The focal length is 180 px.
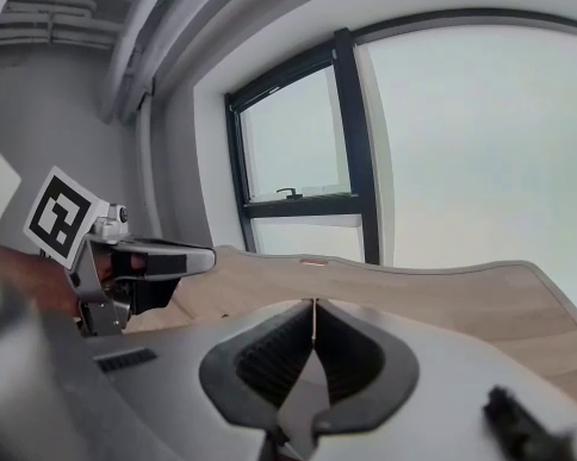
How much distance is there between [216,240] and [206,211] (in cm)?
19.9

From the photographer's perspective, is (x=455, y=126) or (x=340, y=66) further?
(x=340, y=66)

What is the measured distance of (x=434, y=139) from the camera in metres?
0.58

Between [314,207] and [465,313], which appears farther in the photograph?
[314,207]

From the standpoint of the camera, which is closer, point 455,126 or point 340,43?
point 455,126

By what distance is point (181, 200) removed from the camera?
4.407 ft

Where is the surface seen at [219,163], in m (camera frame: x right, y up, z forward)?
(-0.487, 0.453, 1.181)

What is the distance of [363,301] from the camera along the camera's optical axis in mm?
371

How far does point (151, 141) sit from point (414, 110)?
81.78 inches

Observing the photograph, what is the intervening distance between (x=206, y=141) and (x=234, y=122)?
0.26 metres

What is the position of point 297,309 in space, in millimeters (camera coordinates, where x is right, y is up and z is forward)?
(4, -45, 100)

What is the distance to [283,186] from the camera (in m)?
1.15

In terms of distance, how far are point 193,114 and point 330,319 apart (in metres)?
1.38

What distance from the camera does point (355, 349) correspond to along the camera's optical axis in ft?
0.24

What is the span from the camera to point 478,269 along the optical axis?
32.0 cm

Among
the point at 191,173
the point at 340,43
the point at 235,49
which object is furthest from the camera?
the point at 191,173

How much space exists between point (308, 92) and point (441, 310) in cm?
113.7

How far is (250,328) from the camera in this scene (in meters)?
0.08

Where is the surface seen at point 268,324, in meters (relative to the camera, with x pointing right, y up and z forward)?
(-0.010, -0.045, 0.083)

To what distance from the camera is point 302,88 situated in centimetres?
86.3

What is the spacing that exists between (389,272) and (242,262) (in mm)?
566

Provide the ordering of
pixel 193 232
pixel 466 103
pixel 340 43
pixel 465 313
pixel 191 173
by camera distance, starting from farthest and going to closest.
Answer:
pixel 193 232 > pixel 191 173 > pixel 340 43 > pixel 466 103 > pixel 465 313

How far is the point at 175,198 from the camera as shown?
141.8 centimetres
